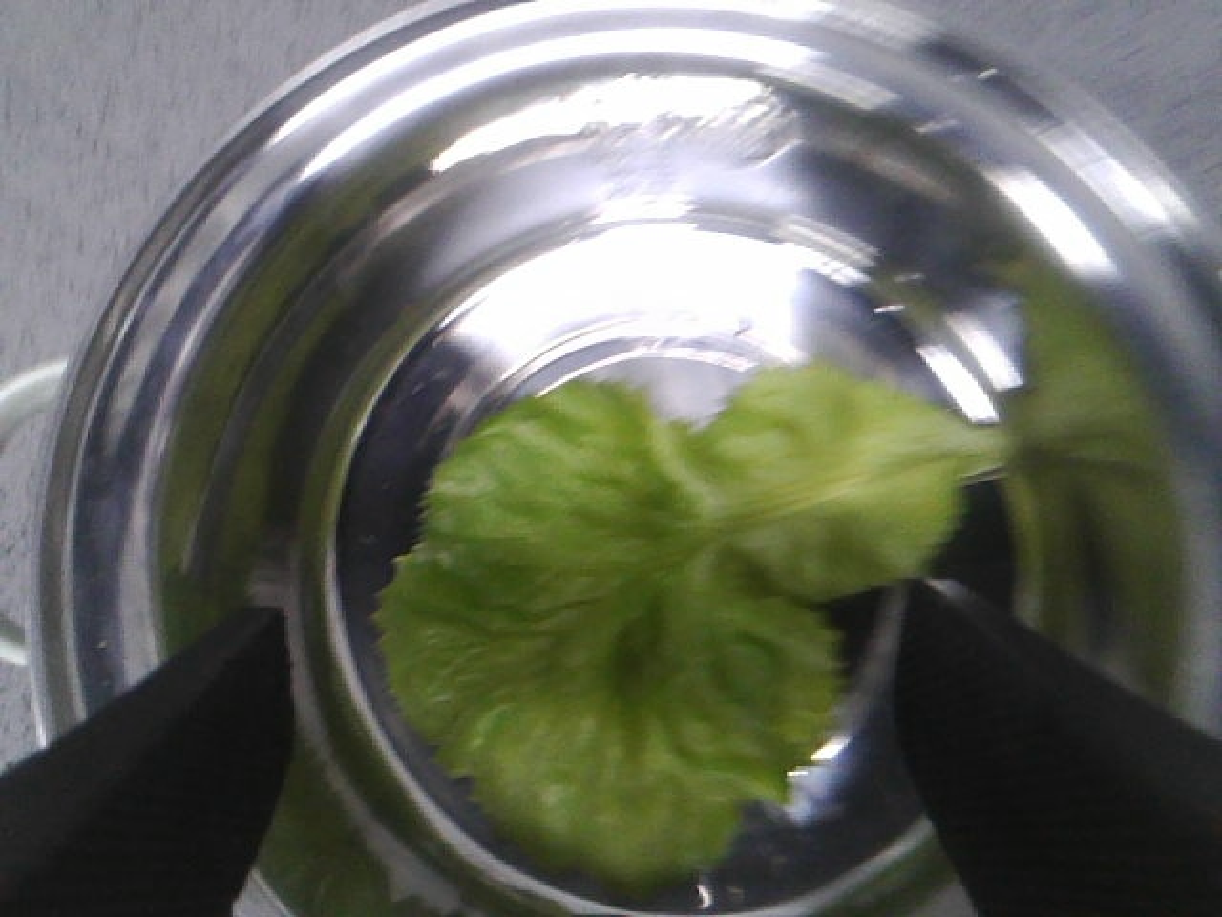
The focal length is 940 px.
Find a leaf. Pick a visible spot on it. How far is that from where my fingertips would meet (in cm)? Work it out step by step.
Where the fingertips would meet: pixel (588, 653), depth ~ 12.0 cm
Leaf: pixel (608, 644), depth ~ 24.3 cm
Forward = object depth - fingertip depth = 24.3 - 12.0 = 12.3 cm
Right of the fingertips ~ 0.5 cm
Down from the fingertips ~ 2.8 cm
Total distance = sqrt(forward**2 + right**2 + down**2) = sqrt(12.3**2 + 0.5**2 + 2.8**2) = 12.6 cm
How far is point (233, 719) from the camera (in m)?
0.101
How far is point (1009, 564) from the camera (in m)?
0.211
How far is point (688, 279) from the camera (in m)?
0.272
